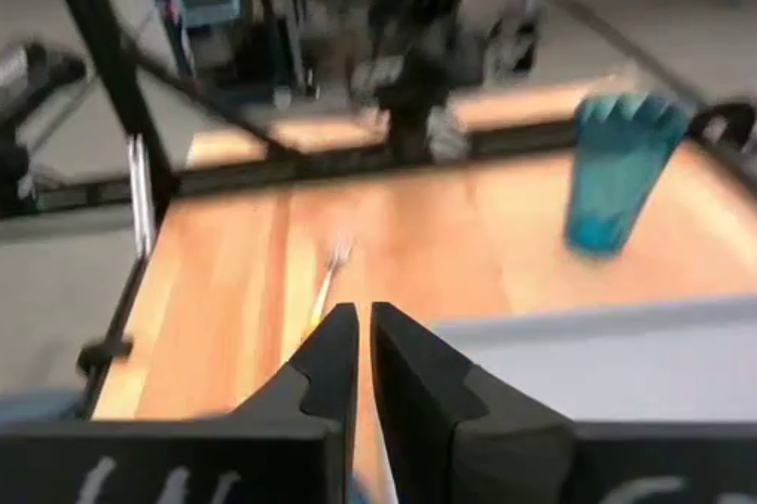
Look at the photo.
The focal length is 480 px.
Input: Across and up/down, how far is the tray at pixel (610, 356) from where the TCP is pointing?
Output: right: 246 mm / down: 187 mm
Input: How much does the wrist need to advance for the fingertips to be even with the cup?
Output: 343 mm
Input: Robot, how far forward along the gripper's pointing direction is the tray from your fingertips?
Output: 259 mm
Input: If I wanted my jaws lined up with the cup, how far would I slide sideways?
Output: right: 269 mm
